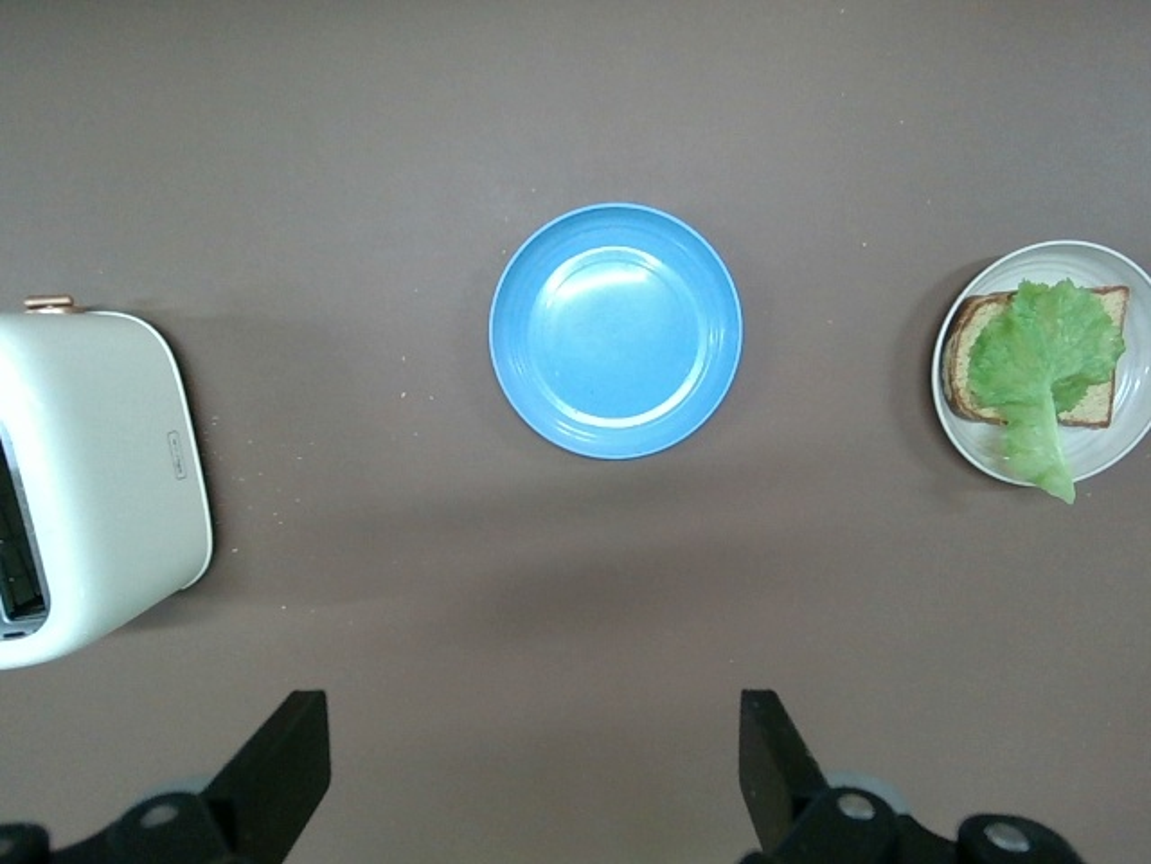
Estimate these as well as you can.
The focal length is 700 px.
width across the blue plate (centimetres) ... 19.9
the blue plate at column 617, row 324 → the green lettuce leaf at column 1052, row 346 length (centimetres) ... 33.2
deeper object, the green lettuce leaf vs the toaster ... green lettuce leaf
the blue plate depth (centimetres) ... 56.3
